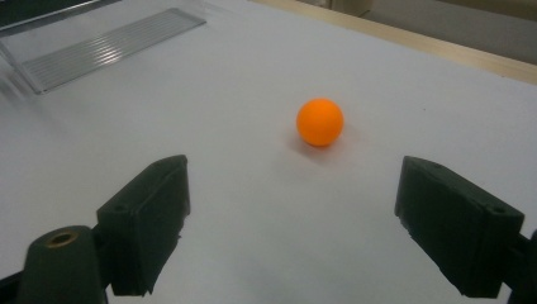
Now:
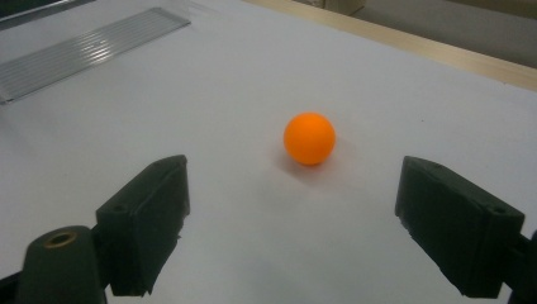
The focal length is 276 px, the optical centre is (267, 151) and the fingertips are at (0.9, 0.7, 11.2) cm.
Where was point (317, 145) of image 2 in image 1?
[326, 128]
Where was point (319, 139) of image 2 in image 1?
[329, 123]
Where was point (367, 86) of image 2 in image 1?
[373, 79]
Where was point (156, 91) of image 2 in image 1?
[175, 84]
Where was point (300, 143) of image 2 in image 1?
[311, 126]
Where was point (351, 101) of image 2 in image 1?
[358, 92]
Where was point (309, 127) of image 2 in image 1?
[320, 111]
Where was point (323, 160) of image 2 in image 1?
[332, 142]
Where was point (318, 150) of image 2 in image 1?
[328, 132]
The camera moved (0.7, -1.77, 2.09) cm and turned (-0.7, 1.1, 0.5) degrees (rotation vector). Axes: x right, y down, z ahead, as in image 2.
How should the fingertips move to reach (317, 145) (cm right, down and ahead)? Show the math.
Match in image 1: (326, 128)
Lens distortion: small
With the camera's turn undone = (326, 128) rotated by (0.7, -1.1, -0.5) degrees = (320, 124)
Shift in y = 124 - 145 = -21 px
Pixels from centre = 124 - 151 = -27 px
Depth = (focal length * move down - pixels from centre * move ahead) / shift = (276 * (-1.77) - (-27) * 2.09) / (-21) = (-488.52 - (-56.43)) / (-21) = -432.09 / (-21) = 20.6 cm
Right of the camera = (x - centre x) * depth / focal length = (317 - 267) * 20.6 / 276 = 3.7 cm
Down from the camera = (y - centre y) * depth / focal length = (145 - 151) * 20.6 / 276 = -0.4 cm
Offset = (right, down, depth) - fingertips = (3.7, -0.4, 20.6) - (0.9, 0.7, 11.2) = (2.8, -1.1, 9.4) cm
Would closing now pinch that exact spot? no
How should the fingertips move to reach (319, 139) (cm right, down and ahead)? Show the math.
Match in image 1: (329, 123)
Lens distortion: small
With the camera's turn undone = (329, 123) rotated by (0.7, -1.1, -0.5) degrees = (323, 119)
Shift in y = 119 - 139 = -20 px
Pixels from centre = 119 - 151 = -32 px
Depth = (focal length * move down - pixels from centre * move ahead) / shift = (276 * (-1.77) - (-32) * 2.09) / (-20) = (-488.52 - (-66.88)) / (-20) = -421.64 / (-20) = 21.1 cm
Right of the camera = (x - centre x) * depth / focal length = (319 - 267) * 21.1 / 276 = 4.0 cm
Down from the camera = (y - centre y) * depth / focal length = (139 - 151) * 21.1 / 276 = -0.9 cm
Offset = (right, down, depth) - fingertips = (4.0, -0.9, 21.1) - (0.9, 0.7, 11.2) = (3.1, -1.6, 9.9) cm
Would closing now pinch that exact spot? no
